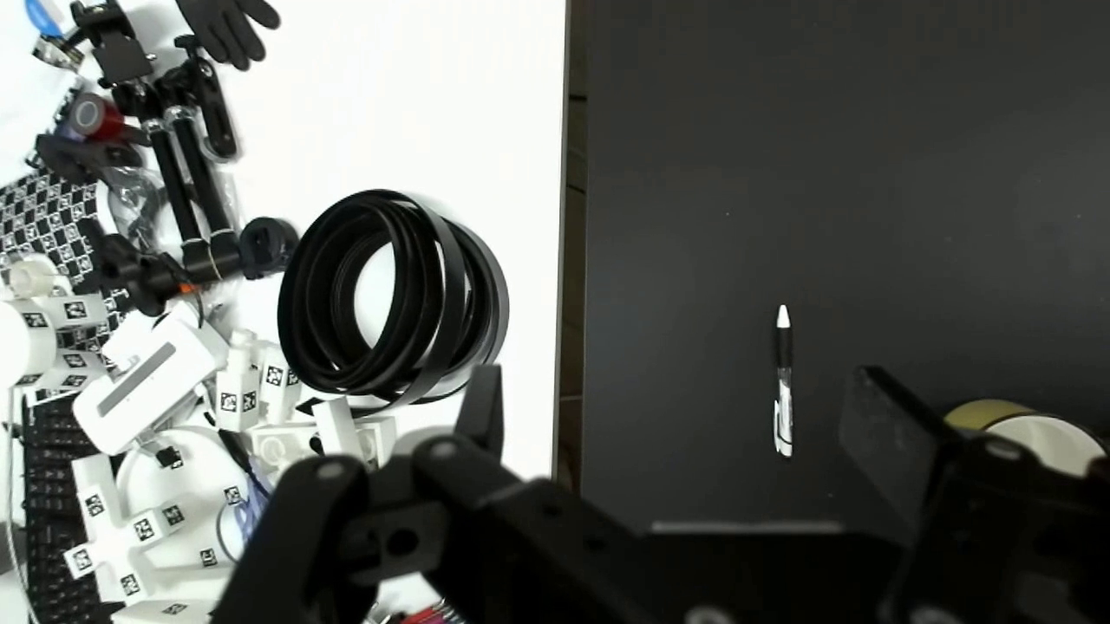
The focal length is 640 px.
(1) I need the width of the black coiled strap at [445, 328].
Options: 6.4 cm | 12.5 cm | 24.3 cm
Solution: 24.3 cm
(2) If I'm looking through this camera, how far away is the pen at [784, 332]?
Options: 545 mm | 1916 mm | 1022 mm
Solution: 545 mm
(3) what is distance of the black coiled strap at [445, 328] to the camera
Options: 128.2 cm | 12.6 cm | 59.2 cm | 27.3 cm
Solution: 59.2 cm
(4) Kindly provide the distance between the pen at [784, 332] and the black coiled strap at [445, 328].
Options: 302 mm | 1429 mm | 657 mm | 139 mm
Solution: 302 mm
